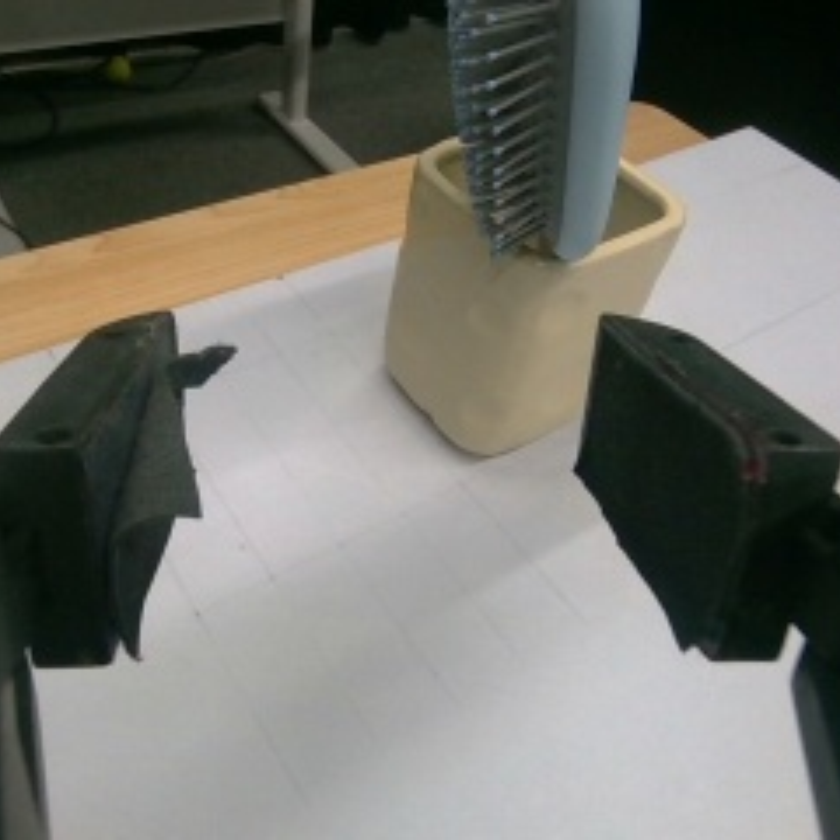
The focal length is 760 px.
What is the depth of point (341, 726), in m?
0.249
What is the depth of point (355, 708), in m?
0.253
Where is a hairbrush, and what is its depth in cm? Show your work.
Pixel: (547, 113)
Endpoints: (460, 131), (621, 131)
Size in pixels = 621 - 460 = 161 px
True size: about 4.2 cm
Depth = focal length * true size / size in pixels = 760 * 4.2 / 161 = 19.8 cm
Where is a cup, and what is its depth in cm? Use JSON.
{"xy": [523, 330], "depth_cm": 26.7}
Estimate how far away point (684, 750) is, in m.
0.256
